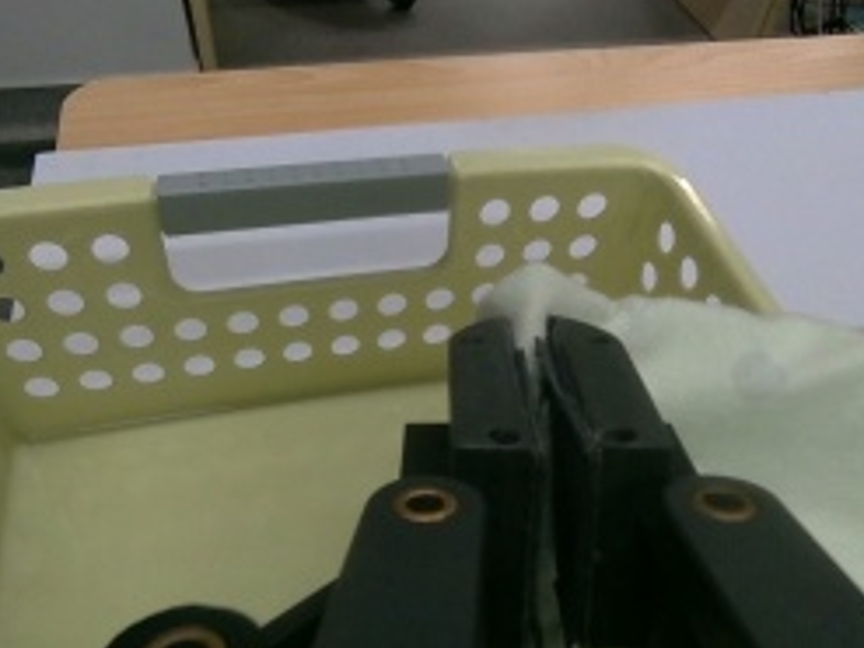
Question: Can u tell how long the grey handle is
Report lengths in inches. Number only.
Answer: 3.0

Question: Can you measure the garment seen at (830,429) to the grey handle seen at (306,194) (inches)? Number only.
Answer: 5.7

Question: For my depth test, please say which of the grey handle and the garment is the farther object.
Answer: grey handle

Question: How wide is the grey handle, for grasping purposes (inches)? Number only.
Answer: 0.6

